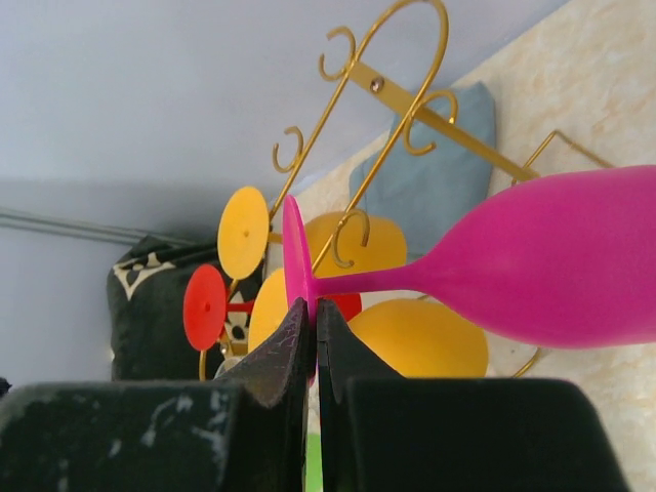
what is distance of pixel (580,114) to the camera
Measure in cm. 45.9cm.
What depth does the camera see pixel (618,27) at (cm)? 44.3cm.
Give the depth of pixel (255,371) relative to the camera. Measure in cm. 8.1cm.
